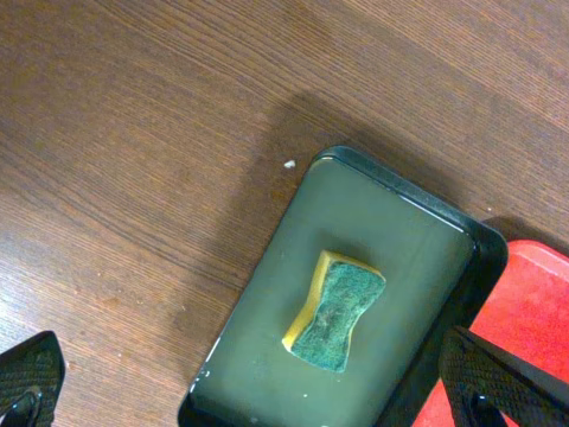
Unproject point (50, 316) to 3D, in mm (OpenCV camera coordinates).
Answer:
(-206, 90, 322)

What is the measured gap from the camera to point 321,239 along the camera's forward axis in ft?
1.144

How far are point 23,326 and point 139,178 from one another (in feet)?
0.548

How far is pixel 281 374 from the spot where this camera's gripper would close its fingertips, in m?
0.286

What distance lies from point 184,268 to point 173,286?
19mm

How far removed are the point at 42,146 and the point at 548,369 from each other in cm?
51.6

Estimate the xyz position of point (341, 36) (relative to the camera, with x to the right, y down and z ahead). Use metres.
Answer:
(0.049, -0.153, 0.336)

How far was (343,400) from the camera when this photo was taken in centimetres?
36.8

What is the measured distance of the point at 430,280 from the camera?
367 mm

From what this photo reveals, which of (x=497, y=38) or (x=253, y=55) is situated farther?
(x=497, y=38)

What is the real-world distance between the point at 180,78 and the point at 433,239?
10.45 inches

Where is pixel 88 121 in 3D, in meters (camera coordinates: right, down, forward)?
(-0.165, -0.077, 0.311)

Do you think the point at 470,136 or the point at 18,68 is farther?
the point at 470,136

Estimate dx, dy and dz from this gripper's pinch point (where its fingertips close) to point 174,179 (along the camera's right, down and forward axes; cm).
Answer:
(-8.6, -6.3, 23.1)

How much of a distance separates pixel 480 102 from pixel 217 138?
9.42 inches

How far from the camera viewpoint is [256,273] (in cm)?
34.4

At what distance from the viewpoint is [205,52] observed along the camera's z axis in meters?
0.319

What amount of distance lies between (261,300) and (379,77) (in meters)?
0.223

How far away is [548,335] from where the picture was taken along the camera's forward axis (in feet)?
1.289

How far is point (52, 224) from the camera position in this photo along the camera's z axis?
314mm

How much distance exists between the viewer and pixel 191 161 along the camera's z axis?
0.327 m

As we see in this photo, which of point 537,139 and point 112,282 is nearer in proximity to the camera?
point 112,282

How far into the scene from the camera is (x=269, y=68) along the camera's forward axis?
329mm

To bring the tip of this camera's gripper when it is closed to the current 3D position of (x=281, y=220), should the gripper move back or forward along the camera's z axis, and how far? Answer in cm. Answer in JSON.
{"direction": "forward", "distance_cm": 24.7}

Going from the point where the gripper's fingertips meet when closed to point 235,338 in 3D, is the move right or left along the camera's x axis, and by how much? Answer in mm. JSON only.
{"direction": "left", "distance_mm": 37}
